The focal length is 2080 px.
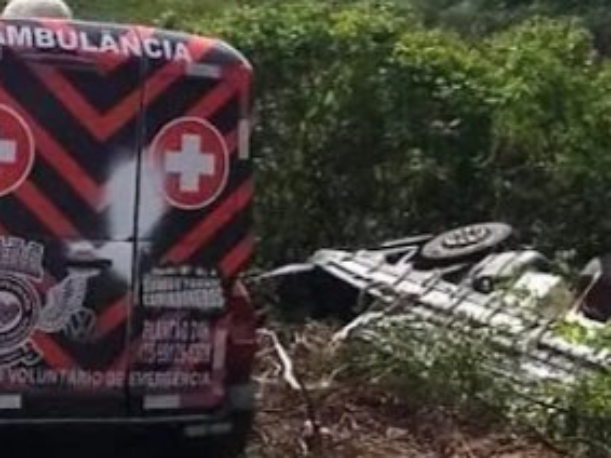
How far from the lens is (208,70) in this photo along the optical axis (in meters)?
8.78

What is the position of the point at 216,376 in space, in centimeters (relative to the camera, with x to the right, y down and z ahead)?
(-38, 63, 886)

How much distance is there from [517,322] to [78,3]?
14.3 metres

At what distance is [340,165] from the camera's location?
16.5 metres

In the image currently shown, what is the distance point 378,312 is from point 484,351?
1604mm

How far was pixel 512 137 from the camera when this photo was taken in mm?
16538

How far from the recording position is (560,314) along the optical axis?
40.6ft

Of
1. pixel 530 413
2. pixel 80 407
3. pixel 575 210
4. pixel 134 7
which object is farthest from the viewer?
pixel 134 7

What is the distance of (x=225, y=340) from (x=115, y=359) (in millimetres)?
553

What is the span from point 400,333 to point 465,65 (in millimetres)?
4833

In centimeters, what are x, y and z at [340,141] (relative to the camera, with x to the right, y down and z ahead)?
(27, -68, 1638)

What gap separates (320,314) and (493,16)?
888 inches

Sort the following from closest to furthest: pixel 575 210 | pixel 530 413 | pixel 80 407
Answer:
1. pixel 80 407
2. pixel 530 413
3. pixel 575 210

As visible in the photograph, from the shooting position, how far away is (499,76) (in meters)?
16.8

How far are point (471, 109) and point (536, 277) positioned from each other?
3645 mm

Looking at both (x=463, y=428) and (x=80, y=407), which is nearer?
(x=80, y=407)

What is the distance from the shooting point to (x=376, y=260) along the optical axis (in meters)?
14.7

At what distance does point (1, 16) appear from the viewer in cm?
868

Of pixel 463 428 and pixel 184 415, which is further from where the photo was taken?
pixel 463 428

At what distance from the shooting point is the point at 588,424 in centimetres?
1072

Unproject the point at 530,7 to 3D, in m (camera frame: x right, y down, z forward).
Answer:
(5.51, -5.43, 51.31)

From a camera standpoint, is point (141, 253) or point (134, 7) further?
point (134, 7)

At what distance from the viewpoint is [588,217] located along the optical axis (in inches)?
644
